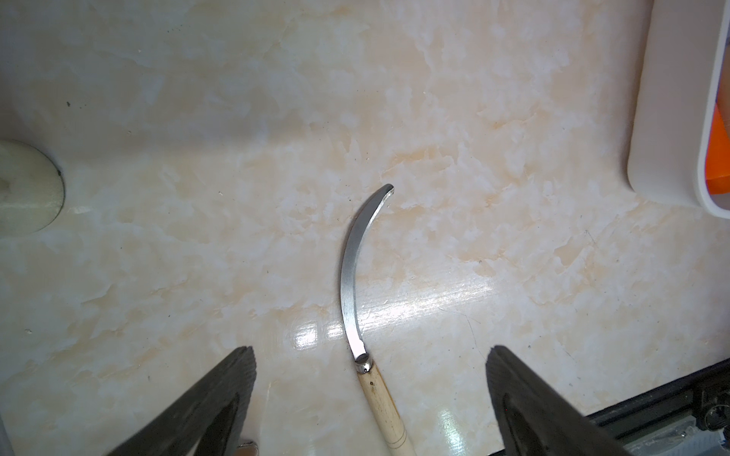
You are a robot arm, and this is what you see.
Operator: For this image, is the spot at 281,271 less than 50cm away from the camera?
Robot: yep
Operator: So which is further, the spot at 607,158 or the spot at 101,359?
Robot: spot at 607,158
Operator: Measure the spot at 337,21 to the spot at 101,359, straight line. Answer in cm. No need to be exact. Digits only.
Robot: 33
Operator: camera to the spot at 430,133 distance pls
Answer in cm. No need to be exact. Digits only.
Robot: 25
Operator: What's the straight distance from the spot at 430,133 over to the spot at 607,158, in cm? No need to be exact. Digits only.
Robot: 23
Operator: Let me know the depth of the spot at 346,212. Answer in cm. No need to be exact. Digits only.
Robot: 24
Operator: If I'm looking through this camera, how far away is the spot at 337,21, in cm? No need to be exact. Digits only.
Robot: 22
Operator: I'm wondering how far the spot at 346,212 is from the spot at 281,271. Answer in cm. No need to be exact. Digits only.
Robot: 8
